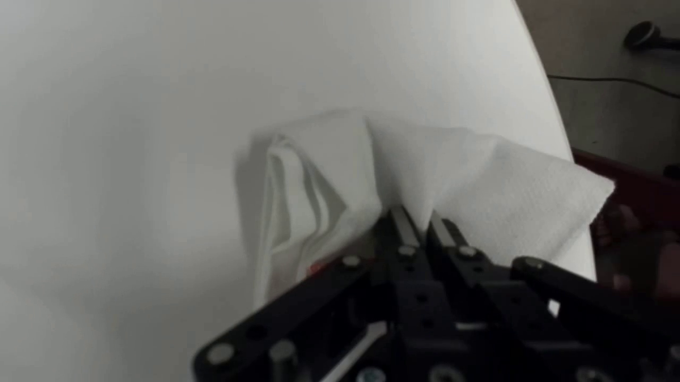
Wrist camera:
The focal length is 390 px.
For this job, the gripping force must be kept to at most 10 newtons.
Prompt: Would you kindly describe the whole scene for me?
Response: A black gripper reaches in from the bottom of the view and holds a bunched white cloth over a smooth white surface. Beyond the surface's curved edge on the right, the floor, a dark cable and part of something dark red can be seen.

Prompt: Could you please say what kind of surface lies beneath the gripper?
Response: It is a smooth white tabletop with a curved edge.

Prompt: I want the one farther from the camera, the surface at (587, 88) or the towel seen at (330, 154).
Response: the surface at (587, 88)

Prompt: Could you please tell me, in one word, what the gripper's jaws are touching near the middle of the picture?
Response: Cloth

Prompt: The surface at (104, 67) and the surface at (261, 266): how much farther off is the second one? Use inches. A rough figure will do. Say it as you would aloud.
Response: one inch

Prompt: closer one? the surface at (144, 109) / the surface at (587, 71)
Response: the surface at (144, 109)

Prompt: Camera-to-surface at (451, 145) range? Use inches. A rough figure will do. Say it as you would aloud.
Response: six inches

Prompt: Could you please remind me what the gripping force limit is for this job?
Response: The gripping force limit is 10 newtons.

